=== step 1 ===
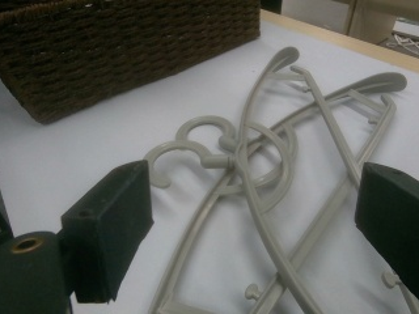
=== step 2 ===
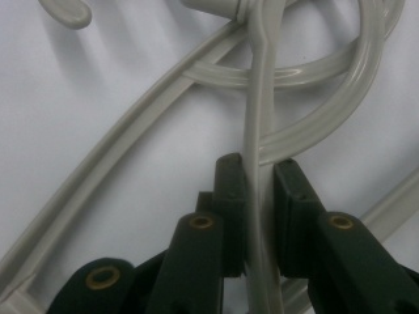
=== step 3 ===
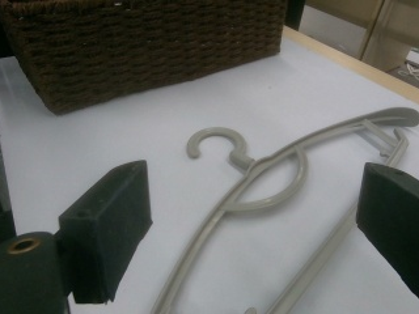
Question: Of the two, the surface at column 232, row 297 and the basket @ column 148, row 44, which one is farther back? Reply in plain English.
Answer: Between the surface at column 232, row 297 and the basket @ column 148, row 44, the one lying at greater depth is the basket @ column 148, row 44.

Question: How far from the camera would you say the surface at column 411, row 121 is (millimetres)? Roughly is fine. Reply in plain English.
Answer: The distance between the camera and the surface at column 411, row 121 comes out to 341 millimetres.

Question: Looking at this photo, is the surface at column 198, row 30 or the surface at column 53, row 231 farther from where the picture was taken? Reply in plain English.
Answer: Between the surface at column 198, row 30 and the surface at column 53, row 231, the more distant from the lens is the surface at column 198, row 30.

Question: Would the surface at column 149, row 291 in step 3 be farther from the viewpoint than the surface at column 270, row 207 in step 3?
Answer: No.

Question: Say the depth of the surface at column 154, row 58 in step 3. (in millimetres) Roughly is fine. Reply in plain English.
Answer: The surface at column 154, row 58 in step 3 is at a depth of 379 millimetres.

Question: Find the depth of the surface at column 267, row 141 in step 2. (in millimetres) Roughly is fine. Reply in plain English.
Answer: Measured from the camera, the surface at column 267, row 141 in step 2 is 85 millimetres away.

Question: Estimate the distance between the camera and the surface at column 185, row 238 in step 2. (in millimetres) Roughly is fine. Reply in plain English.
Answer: The surface at column 185, row 238 in step 2 lies at roughly 62 millimetres from the camera.

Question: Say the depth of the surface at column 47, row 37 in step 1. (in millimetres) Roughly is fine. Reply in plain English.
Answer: The distance between the lens and the surface at column 47, row 37 in step 1 is 315 millimetres.

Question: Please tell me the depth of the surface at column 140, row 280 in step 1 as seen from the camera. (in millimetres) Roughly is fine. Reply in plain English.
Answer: Measured from the camera, the surface at column 140, row 280 in step 1 is 210 millimetres away.

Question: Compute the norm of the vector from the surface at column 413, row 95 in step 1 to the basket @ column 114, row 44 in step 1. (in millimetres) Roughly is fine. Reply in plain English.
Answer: The direct distance between the surface at column 413, row 95 in step 1 and the basket @ column 114, row 44 in step 1 works out to 379 millimetres.

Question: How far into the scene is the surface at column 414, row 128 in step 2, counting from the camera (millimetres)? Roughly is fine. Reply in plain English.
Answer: The distance between the camera and the surface at column 414, row 128 in step 2 comes out to 119 millimetres.

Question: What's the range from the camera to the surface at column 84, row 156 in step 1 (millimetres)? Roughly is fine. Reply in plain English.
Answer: The distance from the camera to the surface at column 84, row 156 in step 1 is 313 millimetres.

